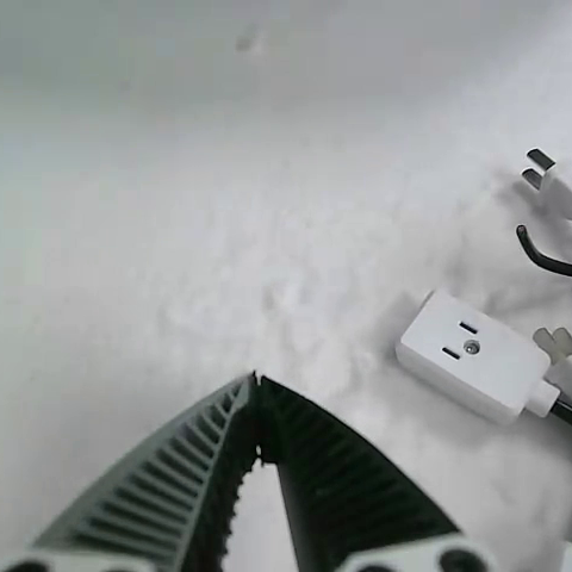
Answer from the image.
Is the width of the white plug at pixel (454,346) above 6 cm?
No.

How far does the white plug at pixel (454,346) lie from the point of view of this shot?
I'd say 19.9 cm.

